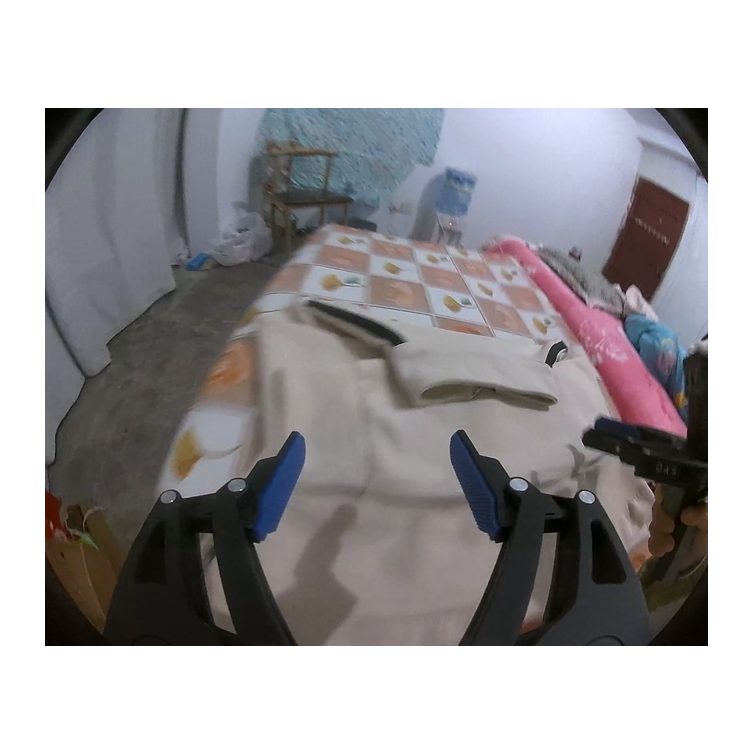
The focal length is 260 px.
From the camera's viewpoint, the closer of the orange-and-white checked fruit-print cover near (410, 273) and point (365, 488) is point (365, 488).
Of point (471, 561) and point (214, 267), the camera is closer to point (471, 561).
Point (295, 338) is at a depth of 0.238m.
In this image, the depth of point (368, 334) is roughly 0.259m.
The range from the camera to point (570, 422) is 0.236m.
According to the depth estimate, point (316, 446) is 0.177m from the camera.
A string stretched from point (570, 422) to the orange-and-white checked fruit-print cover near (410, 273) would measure 0.368m.
